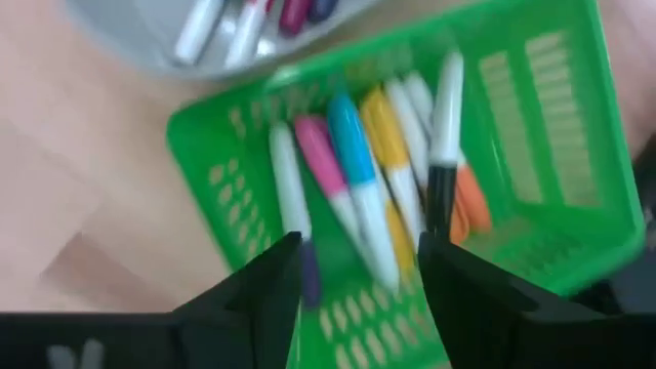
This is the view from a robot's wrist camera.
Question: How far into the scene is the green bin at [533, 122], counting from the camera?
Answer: It's 6.1 inches away.

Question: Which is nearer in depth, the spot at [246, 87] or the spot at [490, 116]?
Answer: The spot at [246, 87] is closest.

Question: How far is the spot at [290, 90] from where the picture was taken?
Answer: It's 4.3 inches away.

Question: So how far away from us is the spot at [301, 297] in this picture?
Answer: Roughly 5.8 inches.

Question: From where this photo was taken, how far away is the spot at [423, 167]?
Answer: Estimated at 6.0 inches.

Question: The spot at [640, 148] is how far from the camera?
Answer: 7.9 inches, roughly.

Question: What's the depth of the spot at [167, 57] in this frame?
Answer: The depth is 5.5 inches.

